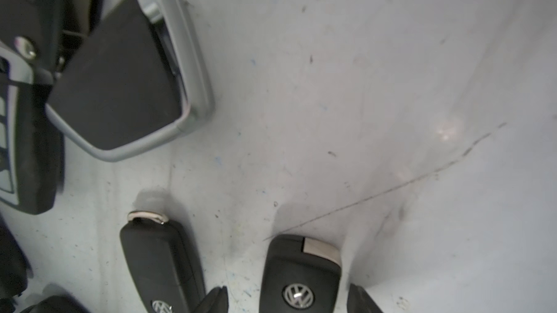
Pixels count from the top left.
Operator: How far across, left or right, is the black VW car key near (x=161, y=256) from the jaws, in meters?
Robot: 0.062 meters left
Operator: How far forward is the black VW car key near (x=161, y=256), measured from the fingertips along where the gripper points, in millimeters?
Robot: 11 millimeters
